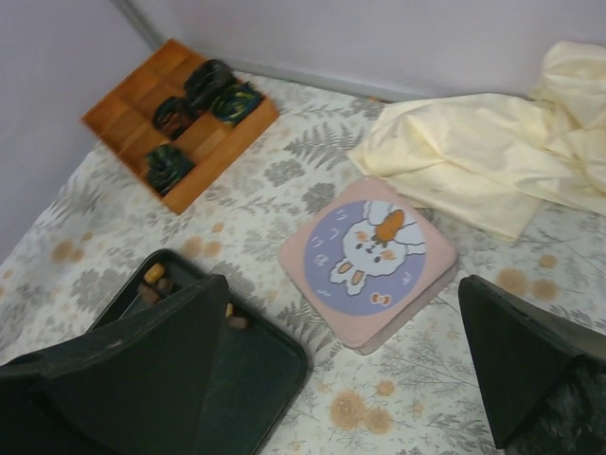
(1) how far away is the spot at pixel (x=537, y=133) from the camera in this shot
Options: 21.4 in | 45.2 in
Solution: 21.4 in
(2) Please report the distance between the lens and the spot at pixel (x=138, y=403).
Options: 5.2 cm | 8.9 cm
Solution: 8.9 cm
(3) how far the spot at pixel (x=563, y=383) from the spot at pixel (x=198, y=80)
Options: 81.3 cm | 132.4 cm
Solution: 81.3 cm
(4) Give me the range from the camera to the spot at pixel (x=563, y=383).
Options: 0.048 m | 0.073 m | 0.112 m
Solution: 0.073 m
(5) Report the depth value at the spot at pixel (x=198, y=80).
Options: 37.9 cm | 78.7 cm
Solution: 78.7 cm
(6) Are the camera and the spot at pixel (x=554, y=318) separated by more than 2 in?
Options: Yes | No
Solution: Yes
